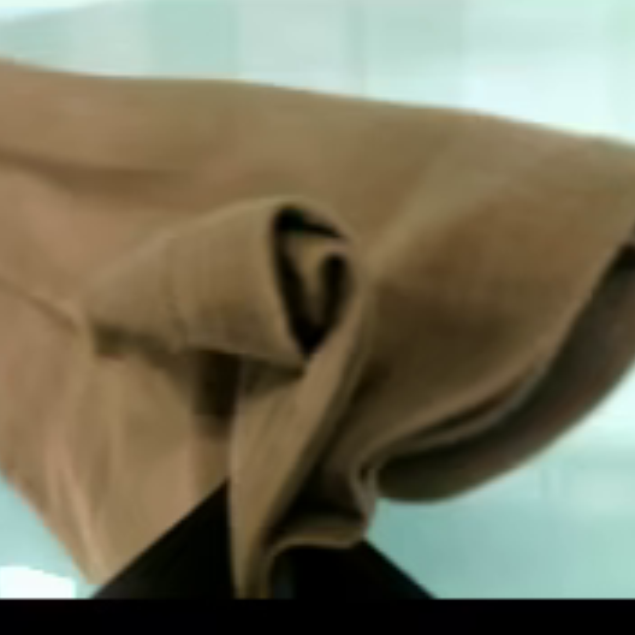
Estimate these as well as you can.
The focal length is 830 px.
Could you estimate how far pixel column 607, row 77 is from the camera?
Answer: 232 mm
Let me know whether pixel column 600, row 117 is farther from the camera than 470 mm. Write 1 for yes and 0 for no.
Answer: 0
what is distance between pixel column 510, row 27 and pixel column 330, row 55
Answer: 57 mm
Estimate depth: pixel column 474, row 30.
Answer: 245 mm
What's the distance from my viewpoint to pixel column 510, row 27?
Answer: 240 mm
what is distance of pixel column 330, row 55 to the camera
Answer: 268 mm
